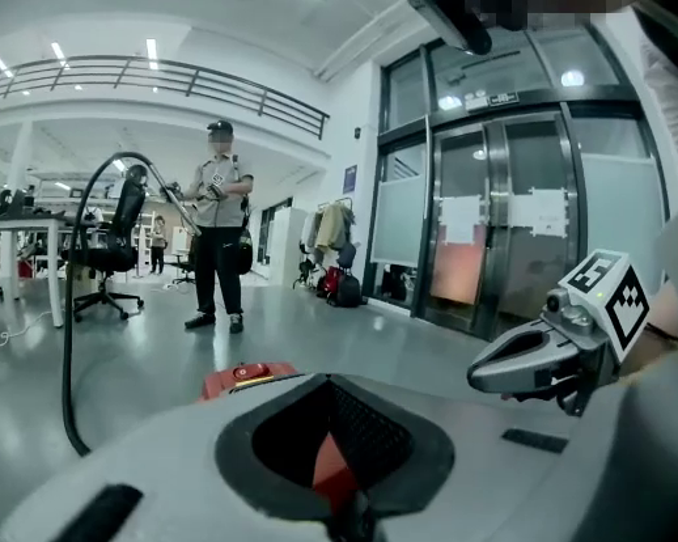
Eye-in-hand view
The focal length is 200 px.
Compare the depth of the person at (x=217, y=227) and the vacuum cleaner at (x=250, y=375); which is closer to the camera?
Pretty sure it's the vacuum cleaner.

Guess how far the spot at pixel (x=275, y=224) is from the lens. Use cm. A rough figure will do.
Looks like 444 cm.

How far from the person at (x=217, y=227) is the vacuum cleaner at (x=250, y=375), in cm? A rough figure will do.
Close to 132 cm.

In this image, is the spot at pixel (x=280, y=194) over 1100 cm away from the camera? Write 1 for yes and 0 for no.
0

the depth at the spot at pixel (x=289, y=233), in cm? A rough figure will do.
The spot at pixel (x=289, y=233) sits about 390 cm away.

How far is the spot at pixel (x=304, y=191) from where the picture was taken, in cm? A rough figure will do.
It's roughly 444 cm from the lens.

